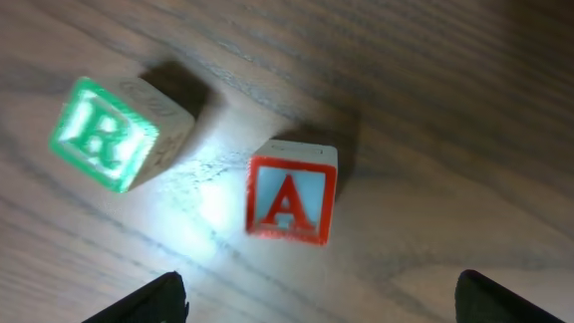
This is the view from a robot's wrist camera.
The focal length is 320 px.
Centering the claw on the block near (289, 200) means moving it 0.8 centimetres to the left and 2.1 centimetres up.
The distance between the lens and the block near (289, 200) is 10.3 centimetres.
